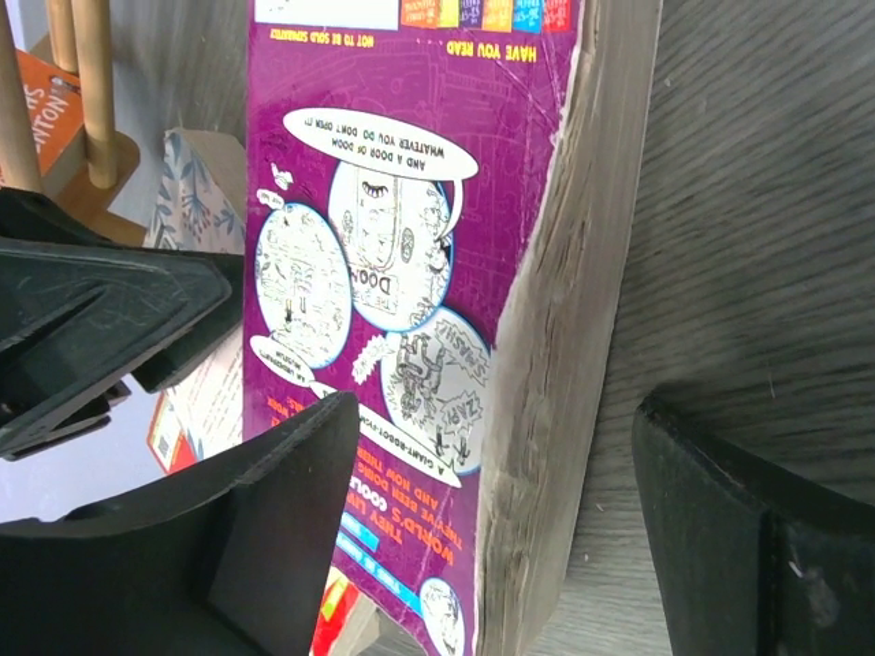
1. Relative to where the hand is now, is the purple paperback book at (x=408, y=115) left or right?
left
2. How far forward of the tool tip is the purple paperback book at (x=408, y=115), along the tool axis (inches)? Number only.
1.7
